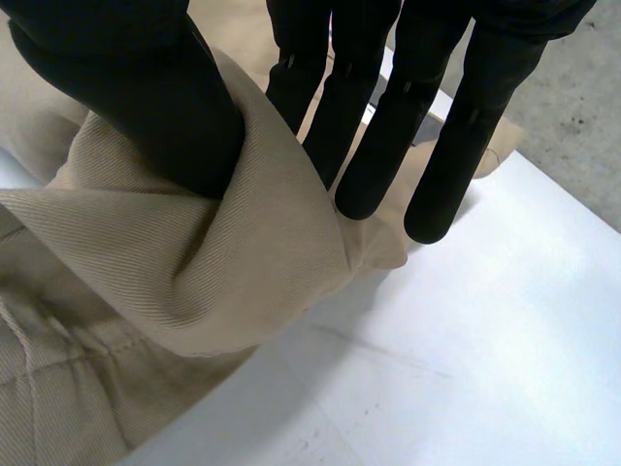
depth gap the spot at pixel 514,106 vs the spot at pixel 535,242	201 mm.
the spot at pixel 519,240 camera distance	348 mm.
the spot at pixel 470,393 range from camera	205 mm.
distance camera to the spot at pixel 602,157	511 mm.
depth to the spot at pixel 598,316	312 mm.
camera depth of the spot at pixel 537,416	211 mm.
est. distance the spot at pixel 537,416 to the spot at pixel 470,393	44 mm.
